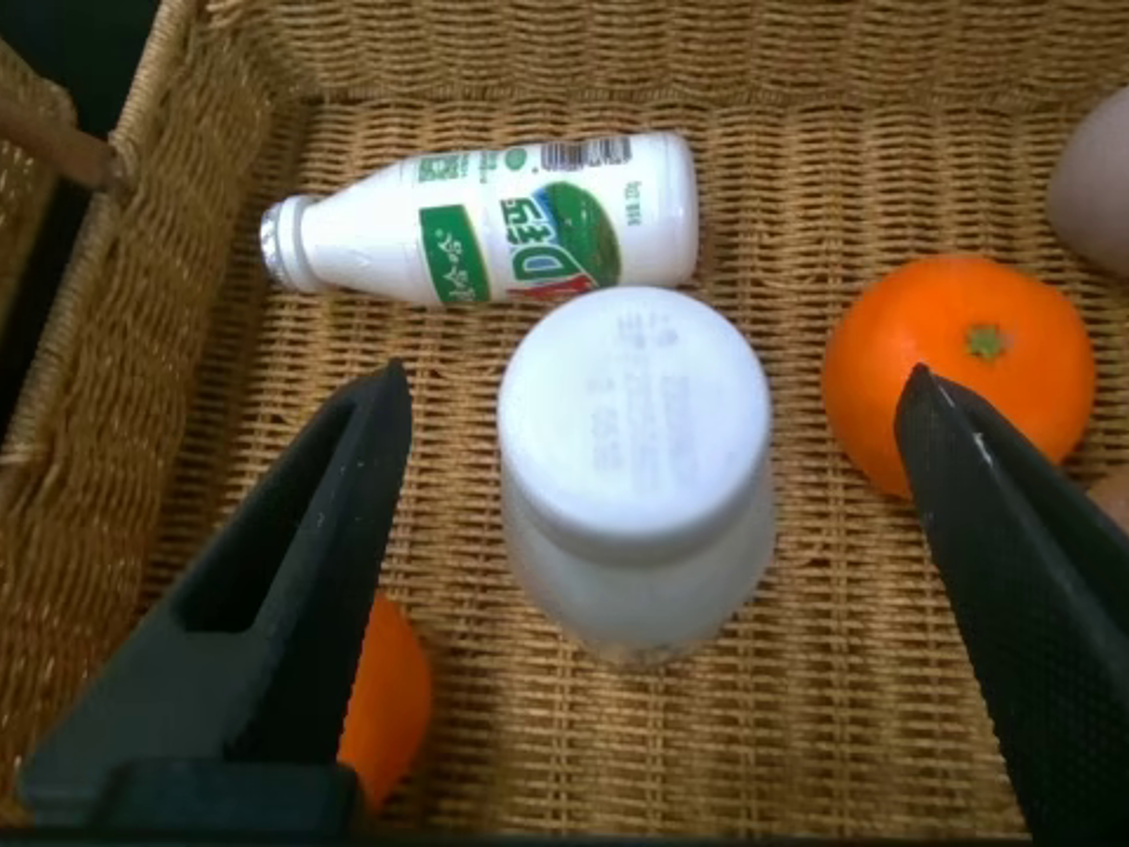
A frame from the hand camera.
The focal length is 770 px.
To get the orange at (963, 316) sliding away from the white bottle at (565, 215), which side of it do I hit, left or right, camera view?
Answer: left
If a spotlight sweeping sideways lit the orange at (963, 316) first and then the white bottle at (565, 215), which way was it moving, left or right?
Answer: left
